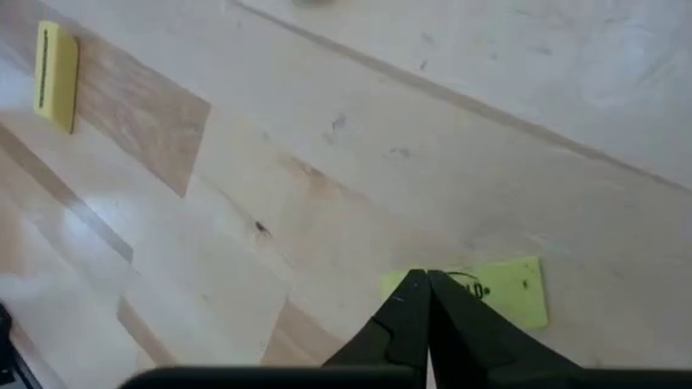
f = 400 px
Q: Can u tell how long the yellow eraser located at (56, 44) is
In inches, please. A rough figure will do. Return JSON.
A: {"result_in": 2}
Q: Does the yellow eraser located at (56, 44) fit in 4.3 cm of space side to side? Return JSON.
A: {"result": true}
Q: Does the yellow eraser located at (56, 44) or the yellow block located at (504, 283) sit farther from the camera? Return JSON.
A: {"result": "yellow eraser"}
